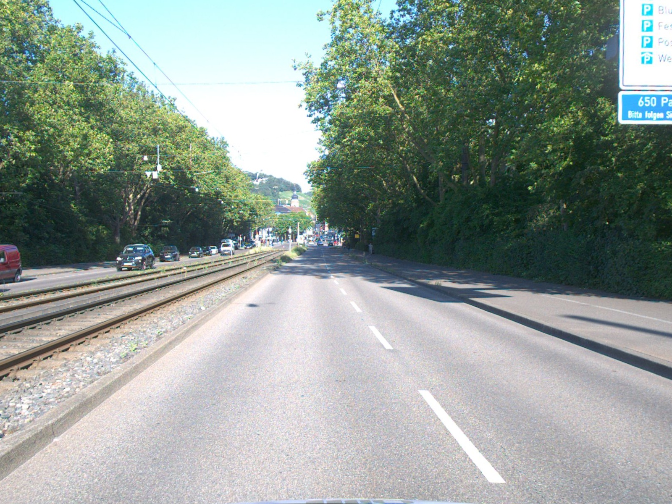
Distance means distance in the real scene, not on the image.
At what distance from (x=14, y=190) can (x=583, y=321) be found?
44468 millimetres

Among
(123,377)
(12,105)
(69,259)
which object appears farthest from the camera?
(69,259)

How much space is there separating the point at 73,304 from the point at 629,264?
14.6 meters

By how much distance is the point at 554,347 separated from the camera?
10.7m

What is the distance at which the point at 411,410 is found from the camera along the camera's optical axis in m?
6.42

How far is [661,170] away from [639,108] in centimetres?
648

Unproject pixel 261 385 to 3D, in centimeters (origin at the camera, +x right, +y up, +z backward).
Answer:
(-81, -138, -734)

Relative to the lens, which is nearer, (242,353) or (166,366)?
(166,366)

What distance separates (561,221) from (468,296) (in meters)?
5.90

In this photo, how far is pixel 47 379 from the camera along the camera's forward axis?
7.11 m

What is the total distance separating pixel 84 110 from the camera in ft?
150

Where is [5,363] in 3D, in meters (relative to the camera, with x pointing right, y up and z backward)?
(-3.76, -1.21, -7.67)

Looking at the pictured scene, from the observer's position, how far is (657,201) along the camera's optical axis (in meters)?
16.7

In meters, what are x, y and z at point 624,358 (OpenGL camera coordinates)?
(4.10, -1.44, -9.72)

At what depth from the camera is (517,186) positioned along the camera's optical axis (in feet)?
116

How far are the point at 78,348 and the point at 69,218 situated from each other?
158 feet

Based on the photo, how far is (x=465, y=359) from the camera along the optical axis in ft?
30.7

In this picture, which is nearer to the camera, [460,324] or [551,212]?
[460,324]

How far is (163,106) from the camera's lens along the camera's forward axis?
7679 centimetres

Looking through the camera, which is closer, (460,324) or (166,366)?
(166,366)

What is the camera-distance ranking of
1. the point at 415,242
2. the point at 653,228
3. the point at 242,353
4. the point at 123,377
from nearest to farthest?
the point at 123,377 < the point at 242,353 < the point at 653,228 < the point at 415,242

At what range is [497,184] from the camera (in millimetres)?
33666

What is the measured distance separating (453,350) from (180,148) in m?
69.2
